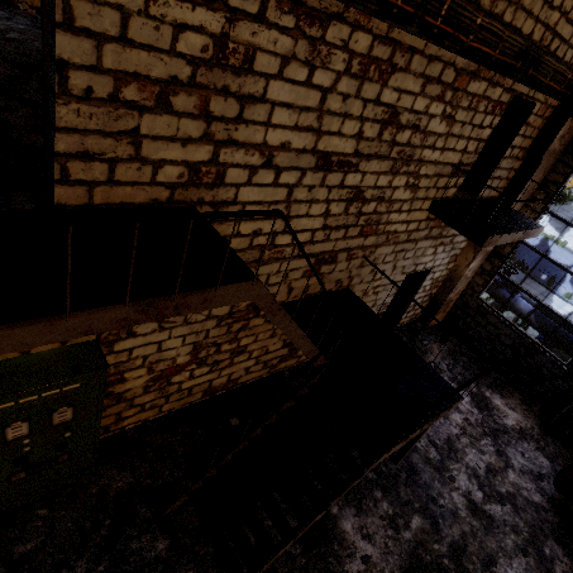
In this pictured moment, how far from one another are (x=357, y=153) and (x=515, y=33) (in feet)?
10.6

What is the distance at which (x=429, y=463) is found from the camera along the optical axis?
8368mm

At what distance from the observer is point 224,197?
196 inches

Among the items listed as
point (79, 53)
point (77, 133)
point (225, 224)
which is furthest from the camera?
point (225, 224)

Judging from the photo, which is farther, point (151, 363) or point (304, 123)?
point (151, 363)

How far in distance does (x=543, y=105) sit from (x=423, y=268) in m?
4.35

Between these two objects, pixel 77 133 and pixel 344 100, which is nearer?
pixel 77 133

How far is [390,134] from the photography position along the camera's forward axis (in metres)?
6.04

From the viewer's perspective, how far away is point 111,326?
3287 millimetres

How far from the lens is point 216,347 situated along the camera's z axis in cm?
699

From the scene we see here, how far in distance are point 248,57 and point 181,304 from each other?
2.53 meters

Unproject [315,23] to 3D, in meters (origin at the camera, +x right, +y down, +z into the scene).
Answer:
(0.31, -2.76, 4.17)

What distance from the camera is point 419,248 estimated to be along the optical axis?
9.30m

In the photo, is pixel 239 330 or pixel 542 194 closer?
pixel 239 330

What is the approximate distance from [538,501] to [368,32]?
947cm

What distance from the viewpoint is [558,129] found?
28.8 feet

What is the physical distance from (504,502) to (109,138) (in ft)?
30.7

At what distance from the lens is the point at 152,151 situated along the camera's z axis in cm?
405

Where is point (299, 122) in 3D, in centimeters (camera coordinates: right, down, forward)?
(16, -201, 488)

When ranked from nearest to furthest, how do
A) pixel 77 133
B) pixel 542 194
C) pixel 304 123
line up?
pixel 77 133
pixel 304 123
pixel 542 194

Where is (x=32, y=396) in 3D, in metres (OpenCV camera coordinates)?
(-2.74, 1.18, 4.49)

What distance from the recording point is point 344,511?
7013 millimetres

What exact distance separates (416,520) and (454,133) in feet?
22.8
